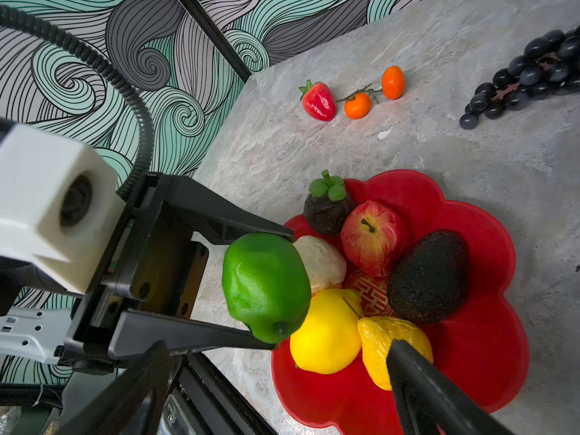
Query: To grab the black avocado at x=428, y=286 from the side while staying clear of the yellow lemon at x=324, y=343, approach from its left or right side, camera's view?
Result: right
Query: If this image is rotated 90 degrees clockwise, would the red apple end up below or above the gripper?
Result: below
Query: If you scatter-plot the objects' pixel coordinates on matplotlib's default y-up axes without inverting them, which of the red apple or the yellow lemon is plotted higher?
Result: the yellow lemon
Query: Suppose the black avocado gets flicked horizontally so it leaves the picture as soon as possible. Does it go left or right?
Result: right
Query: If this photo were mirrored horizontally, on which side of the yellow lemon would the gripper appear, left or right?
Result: right
